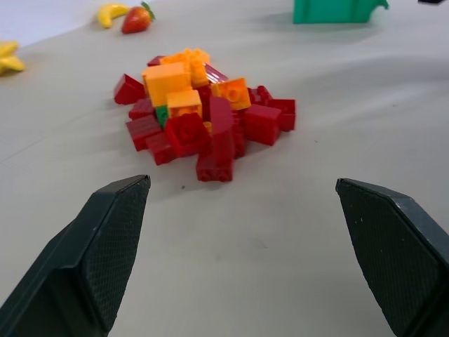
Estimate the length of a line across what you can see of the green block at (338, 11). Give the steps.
Physical span ≈ 13.3 cm
Edges: (293, 11), (372, 11)
Apparent span = 372 - 293 = 79 px
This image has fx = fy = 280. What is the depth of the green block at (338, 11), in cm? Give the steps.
Distance from the camera = focal length · physical span / apparent span = 280 · 13.3 / 79 = 47.1 cm
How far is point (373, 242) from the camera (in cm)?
7.9
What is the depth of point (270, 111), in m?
0.243
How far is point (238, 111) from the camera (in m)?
0.253
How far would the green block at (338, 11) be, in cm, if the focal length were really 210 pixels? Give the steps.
Distance from the camera = focal length · physical span / apparent span = 210 · 13.3 / 79 = 35.4 cm
